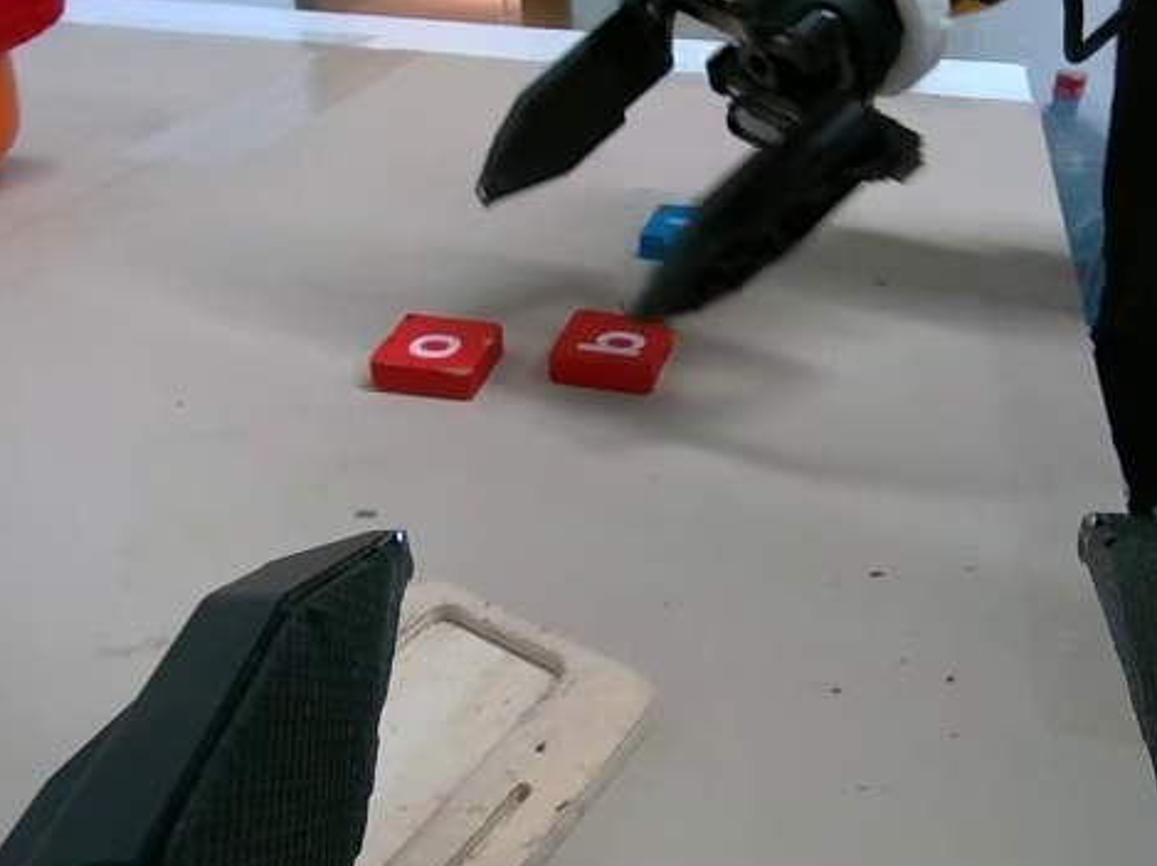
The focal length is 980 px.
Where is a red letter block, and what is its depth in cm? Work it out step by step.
Pixel: (435, 356)
Edge pixels: (377, 350), (495, 363)
Apparent size = √((495 - 377)² + (363 - 350)²) = 119 px
True size ≈ 3.4 cm
Depth = focal length × true size / apparent size = 980 × 3.4 / 119 = 28.0 cm
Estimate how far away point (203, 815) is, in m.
0.060
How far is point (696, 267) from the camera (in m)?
0.246
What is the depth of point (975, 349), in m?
0.311
